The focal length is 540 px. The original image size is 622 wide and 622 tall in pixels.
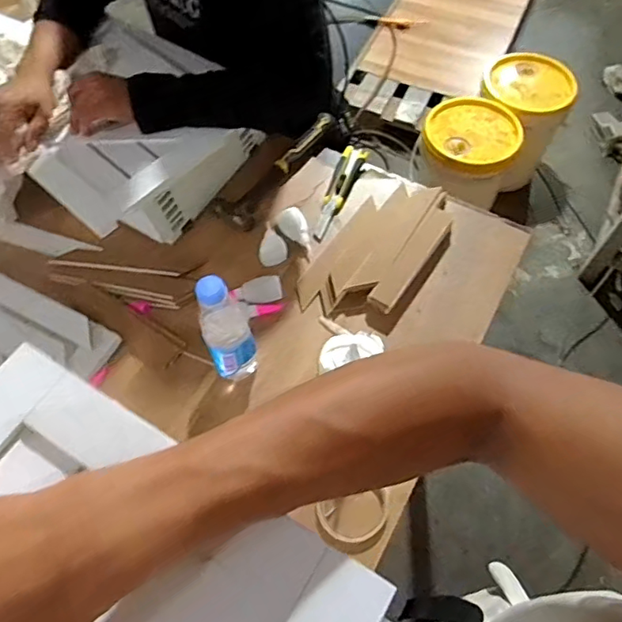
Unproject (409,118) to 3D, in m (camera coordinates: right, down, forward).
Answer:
(0.417, -0.816, 2.279)

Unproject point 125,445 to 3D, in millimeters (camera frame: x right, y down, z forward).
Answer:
(-111, 80, 322)

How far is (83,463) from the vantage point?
314 mm

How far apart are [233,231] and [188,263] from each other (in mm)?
89

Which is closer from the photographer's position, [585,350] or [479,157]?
[479,157]

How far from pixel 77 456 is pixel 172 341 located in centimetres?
47.8

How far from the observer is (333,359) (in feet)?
2.397

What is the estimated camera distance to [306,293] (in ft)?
2.679

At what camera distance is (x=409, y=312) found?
0.798 metres

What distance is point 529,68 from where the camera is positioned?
78.26 inches

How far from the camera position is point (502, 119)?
1822 millimetres

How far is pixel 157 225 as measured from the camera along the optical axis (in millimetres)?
832

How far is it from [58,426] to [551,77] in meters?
2.125

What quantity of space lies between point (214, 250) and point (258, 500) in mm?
648

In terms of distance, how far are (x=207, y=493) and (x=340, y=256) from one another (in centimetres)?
61.9

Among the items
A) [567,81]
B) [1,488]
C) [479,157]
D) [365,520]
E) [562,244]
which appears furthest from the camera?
[562,244]

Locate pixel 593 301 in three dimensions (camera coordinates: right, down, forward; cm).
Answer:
(100.3, -3.2, 191.2)

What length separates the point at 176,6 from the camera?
82.0 centimetres

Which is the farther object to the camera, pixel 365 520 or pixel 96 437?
pixel 365 520

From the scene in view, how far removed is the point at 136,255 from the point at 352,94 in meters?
1.775

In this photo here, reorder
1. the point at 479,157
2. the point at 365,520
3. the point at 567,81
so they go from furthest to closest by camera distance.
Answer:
1. the point at 567,81
2. the point at 479,157
3. the point at 365,520

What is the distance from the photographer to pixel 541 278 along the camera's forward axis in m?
2.082
